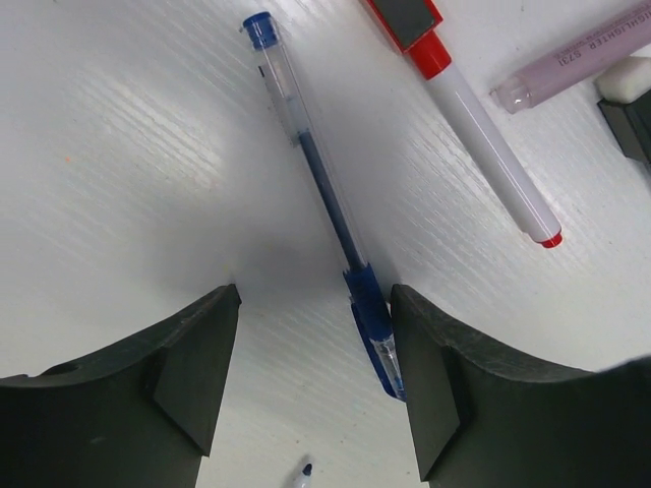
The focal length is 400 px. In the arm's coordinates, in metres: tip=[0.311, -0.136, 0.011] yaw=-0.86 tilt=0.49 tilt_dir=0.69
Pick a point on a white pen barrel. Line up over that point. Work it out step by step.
White pen barrel: at (460, 106)
Where the gripper would land: (312, 292)
Gap right in the image ~ 0.044 m
Gap up in the image ~ 0.066 m
Image right, in the arm's axes = (cos(yaw), sin(yaw)) = (cos(-0.86), sin(-0.86)) = (0.652, -0.758)
Image up, in the arm's axes = (-sin(yaw), cos(yaw)) = (0.758, 0.652)
Move = gap right * image right + gap up * image up = 0.044 * (0.652, -0.758) + 0.066 * (0.758, 0.652) = (0.079, 0.010) m
Target = tip + move = (0.311, -0.136) + (0.079, 0.010) = (0.390, -0.126) m
Length of the move = sqrt(0.079**2 + 0.010**2) = 0.080 m
Lined up before the move (within 0.02 m)? 0.080 >= 0.02, so no
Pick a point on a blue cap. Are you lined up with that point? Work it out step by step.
Blue cap: at (258, 24)
Where the gripper would land: (312, 292)
Gap right in the image ~ -0.014 m
Gap up in the image ~ 0.088 m
Image right, in the arm's axes = (cos(yaw), sin(yaw)) = (cos(-0.86), sin(-0.86)) = (0.652, -0.758)
Image up, in the arm's axes = (-sin(yaw), cos(yaw)) = (0.758, 0.652)
Move = gap right * image right + gap up * image up = -0.014 * (0.652, -0.758) + 0.088 * (0.758, 0.652) = (0.058, 0.068) m
Target = tip + move = (0.311, -0.136) + (0.058, 0.068) = (0.369, -0.068) m
Length of the move = sqrt(0.058**2 + 0.068**2) = 0.089 m
Lined up (within 0.02 m)? 0.089 >= 0.02, so no
